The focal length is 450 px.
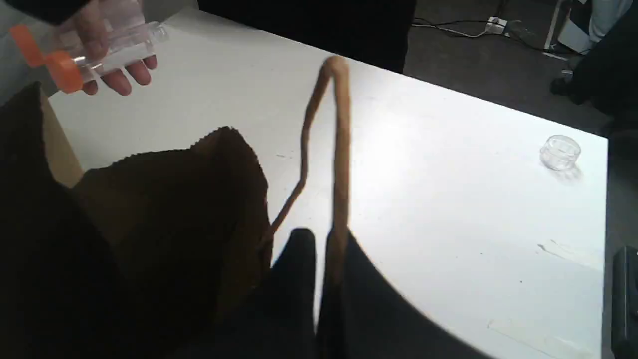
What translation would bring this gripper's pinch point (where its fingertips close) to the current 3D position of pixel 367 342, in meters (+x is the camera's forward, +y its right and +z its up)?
(-0.057, 0.006, 0.002)

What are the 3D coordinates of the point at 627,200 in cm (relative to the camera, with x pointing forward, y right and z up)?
(157.3, 109.2, -16.3)

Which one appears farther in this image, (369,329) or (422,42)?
(422,42)

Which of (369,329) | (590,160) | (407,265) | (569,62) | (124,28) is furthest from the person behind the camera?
(569,62)

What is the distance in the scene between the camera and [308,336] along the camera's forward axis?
68 millimetres

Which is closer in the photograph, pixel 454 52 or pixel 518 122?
pixel 518 122

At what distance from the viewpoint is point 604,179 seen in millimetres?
574

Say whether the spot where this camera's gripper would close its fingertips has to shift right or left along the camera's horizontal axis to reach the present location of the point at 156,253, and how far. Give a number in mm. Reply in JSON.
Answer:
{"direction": "left", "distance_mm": 83}

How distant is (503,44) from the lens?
231.1 cm

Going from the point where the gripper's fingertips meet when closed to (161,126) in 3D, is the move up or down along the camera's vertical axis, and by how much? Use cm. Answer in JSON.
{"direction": "up", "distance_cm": 6.5}

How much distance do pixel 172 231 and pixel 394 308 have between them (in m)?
0.17

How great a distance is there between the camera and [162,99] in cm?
65.2

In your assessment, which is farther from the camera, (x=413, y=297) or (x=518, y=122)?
(x=518, y=122)

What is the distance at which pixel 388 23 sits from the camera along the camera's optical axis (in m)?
0.80

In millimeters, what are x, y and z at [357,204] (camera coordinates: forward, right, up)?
(529, 52, -60)

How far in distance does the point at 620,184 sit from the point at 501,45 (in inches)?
37.86

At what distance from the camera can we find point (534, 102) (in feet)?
6.46

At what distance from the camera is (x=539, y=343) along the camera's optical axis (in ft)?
1.38

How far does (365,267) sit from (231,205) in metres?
0.13

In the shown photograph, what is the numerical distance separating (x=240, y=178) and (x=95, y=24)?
240mm

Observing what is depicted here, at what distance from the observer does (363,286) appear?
0.09 meters

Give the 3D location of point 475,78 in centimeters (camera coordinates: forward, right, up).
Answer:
(208.6, 74.9, 34.9)

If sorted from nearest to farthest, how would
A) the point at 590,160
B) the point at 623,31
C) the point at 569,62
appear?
1. the point at 590,160
2. the point at 623,31
3. the point at 569,62

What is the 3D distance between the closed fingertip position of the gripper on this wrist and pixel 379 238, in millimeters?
387

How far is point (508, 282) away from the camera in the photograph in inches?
18.29

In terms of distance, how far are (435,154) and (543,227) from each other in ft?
0.50

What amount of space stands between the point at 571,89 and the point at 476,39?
0.61m
